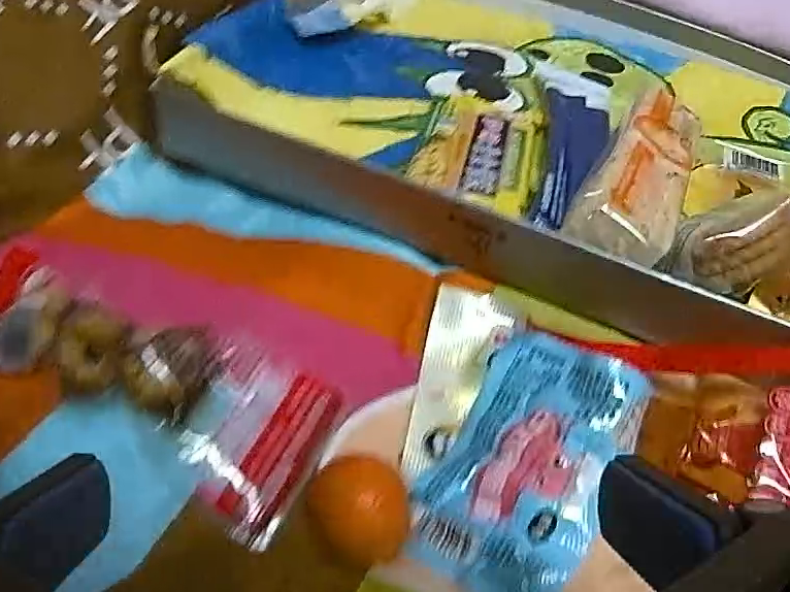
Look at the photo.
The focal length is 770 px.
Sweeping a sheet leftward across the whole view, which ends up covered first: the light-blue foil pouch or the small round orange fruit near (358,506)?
The light-blue foil pouch
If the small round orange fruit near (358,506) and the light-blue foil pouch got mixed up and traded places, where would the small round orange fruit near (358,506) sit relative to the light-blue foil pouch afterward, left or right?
Right
